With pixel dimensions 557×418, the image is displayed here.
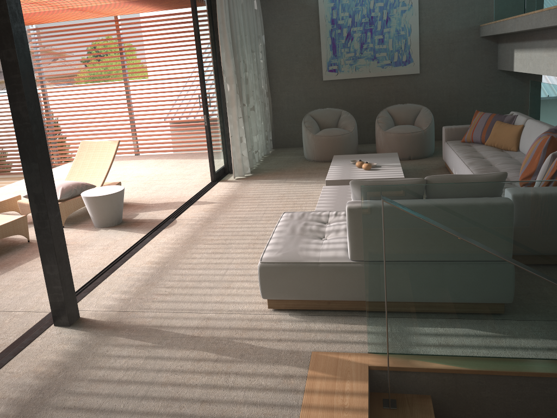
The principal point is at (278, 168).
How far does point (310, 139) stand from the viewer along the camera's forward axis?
779cm

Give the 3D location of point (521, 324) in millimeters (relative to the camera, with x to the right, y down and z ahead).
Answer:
(1273, 815, 2520)

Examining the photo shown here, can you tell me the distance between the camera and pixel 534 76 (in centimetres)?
825

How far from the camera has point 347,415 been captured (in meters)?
2.27

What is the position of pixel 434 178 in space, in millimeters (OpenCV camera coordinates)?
(976, 60, 2999)

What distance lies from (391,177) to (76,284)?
11.3 ft

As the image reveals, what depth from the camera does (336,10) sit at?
856cm

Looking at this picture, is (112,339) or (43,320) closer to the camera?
(112,339)

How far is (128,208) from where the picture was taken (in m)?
6.11

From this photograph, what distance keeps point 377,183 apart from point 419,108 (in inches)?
205

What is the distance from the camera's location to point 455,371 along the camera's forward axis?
2528mm

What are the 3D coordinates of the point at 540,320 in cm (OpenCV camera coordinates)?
(136, 79, 250)

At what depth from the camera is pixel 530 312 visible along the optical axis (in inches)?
98.4

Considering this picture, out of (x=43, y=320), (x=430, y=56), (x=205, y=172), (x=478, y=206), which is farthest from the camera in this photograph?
(x=430, y=56)

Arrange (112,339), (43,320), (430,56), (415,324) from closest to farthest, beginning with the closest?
(415,324)
(112,339)
(43,320)
(430,56)

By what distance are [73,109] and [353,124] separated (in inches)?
517

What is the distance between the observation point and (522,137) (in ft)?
18.2

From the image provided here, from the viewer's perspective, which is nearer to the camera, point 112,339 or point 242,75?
point 112,339

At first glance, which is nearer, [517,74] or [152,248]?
[152,248]

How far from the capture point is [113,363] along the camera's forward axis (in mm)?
2821

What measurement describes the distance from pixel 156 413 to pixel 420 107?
659 cm

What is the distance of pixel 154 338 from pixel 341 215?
5.51 feet

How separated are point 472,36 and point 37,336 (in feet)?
25.8
